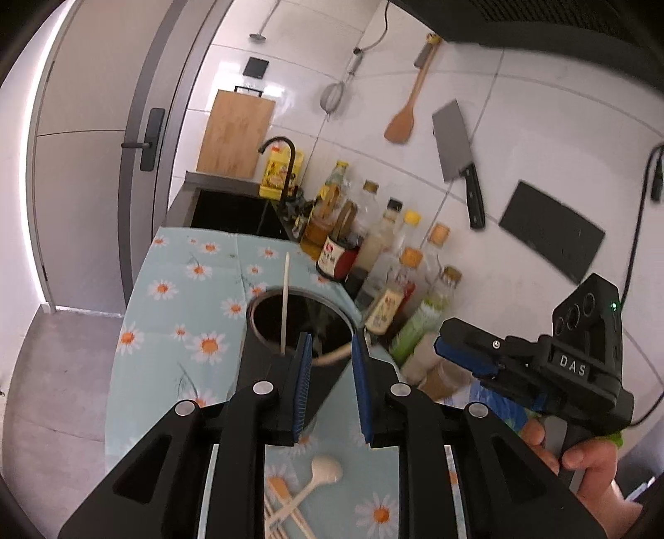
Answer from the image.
**Which is further into the scene, point column 506, row 225 or point column 378, row 333?**
point column 378, row 333

**Which is further into the scene, point column 447, row 151 or point column 299, row 173?**
point column 299, row 173

**Which is further into the scene, point column 131, row 246 or point column 408, row 193?**
point column 131, row 246

**What depth would a depth sensor at the camera report for point column 487, row 396?**
303 millimeters

**need distance point column 299, row 173 to point column 408, row 193**
694 millimeters

**Now find how far point column 487, row 396 is from point column 378, row 333.**
233 millimeters

